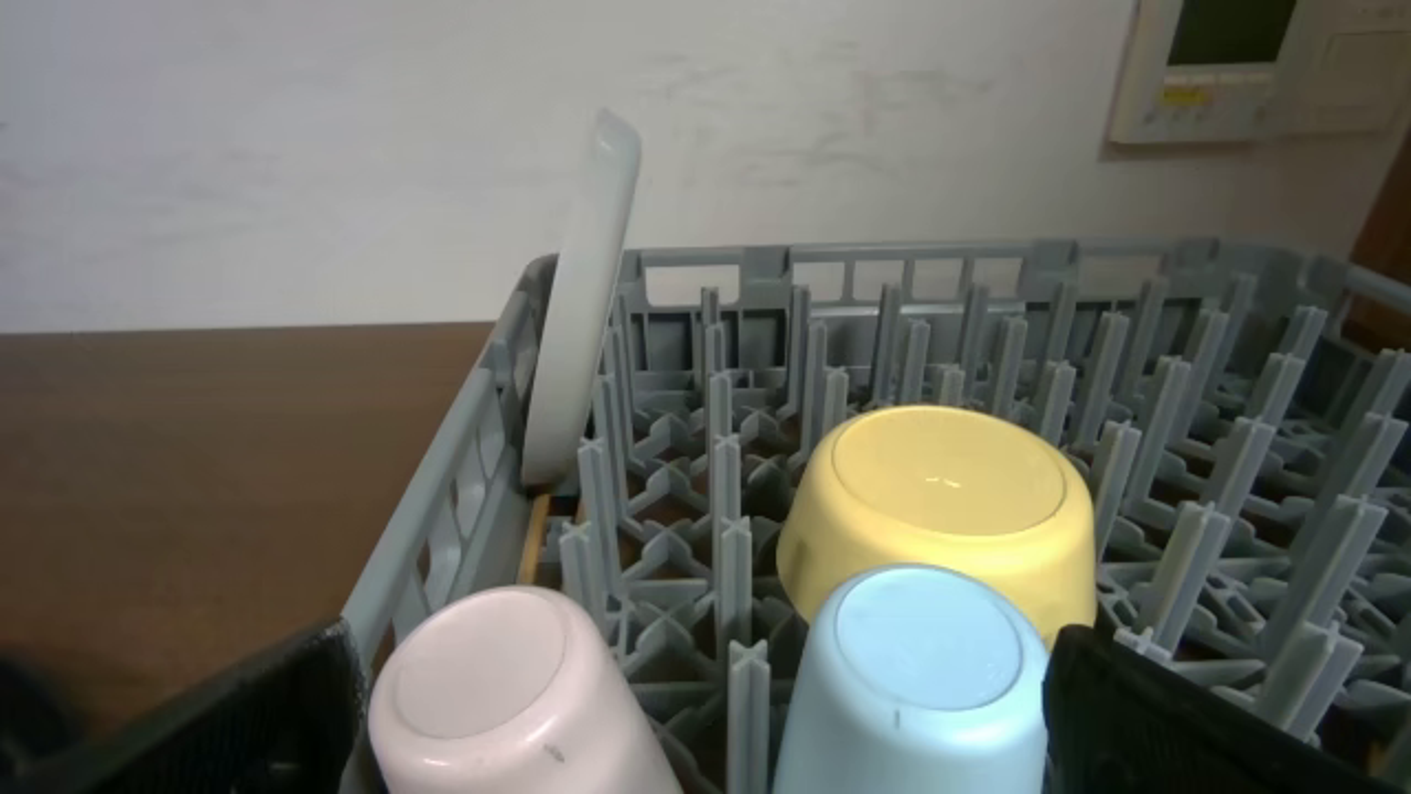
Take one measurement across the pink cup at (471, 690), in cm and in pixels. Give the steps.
Actual span ≈ 6.1 cm
Opposite edges: (375, 690), (629, 690)
Span in the image = 629 - 375 = 254 px
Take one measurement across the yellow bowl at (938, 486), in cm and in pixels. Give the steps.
Actual span ≈ 10.0 cm
Opposite edges: (793, 505), (1092, 535)
Span in the image = √((1092 - 793)² + (535 - 505)²) = 301 px
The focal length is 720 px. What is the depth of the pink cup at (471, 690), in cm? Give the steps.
Distance from the camera = focal length · actual span / span in the image = 720 · 6.1 / 254 = 17.3 cm
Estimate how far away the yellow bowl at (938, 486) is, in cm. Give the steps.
Distance from the camera = focal length · actual span / span in the image = 720 · 10.0 / 301 = 23.9 cm
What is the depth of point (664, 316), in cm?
48.6
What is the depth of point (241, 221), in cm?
59.0
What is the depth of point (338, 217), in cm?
59.0
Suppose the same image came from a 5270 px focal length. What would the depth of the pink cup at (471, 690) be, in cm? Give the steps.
Distance from the camera = focal length · actual span / span in the image = 5270 · 6.1 / 254 = 126.6 cm
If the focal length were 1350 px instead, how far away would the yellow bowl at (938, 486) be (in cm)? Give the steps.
Distance from the camera = focal length · actual span / span in the image = 1350 · 10.0 / 301 = 44.9 cm
